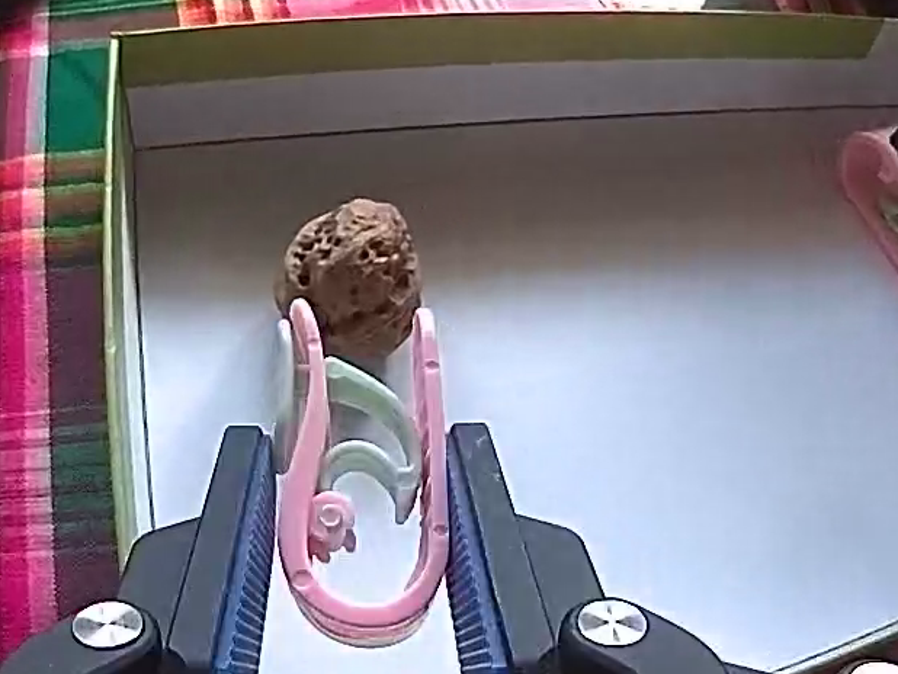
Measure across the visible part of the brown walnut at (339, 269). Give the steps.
Physical span ≈ 2.6 cm
Opposite edges: (288, 244), (417, 307)
Span in pixels = sqrt((417 - 288)^2 + (307 - 244)^2) = 144 px
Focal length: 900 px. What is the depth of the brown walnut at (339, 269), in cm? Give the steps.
Depth = focal length * physical span / span in pixels = 900 * 2.6 / 144 = 16.2 cm
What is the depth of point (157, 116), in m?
0.197
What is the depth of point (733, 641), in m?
0.144
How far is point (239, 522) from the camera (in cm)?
9.6
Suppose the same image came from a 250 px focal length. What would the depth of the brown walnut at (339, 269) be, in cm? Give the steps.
Depth = focal length * physical span / span in pixels = 250 * 2.6 / 144 = 4.5 cm
